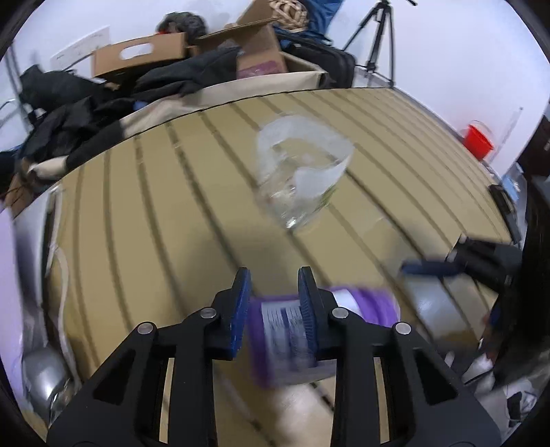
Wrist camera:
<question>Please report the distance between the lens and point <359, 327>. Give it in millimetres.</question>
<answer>68 millimetres.</answer>
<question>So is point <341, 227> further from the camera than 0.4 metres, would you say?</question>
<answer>nope</answer>
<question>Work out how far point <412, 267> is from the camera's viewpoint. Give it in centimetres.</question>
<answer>It's about 15.0 centimetres away.</answer>
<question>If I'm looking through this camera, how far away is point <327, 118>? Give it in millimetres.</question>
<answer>Somewhere near 339 millimetres.</answer>
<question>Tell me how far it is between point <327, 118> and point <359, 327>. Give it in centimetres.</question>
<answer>Around 35.6 centimetres, point to point.</answer>
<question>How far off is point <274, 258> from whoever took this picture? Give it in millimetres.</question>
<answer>About 195 millimetres.</answer>
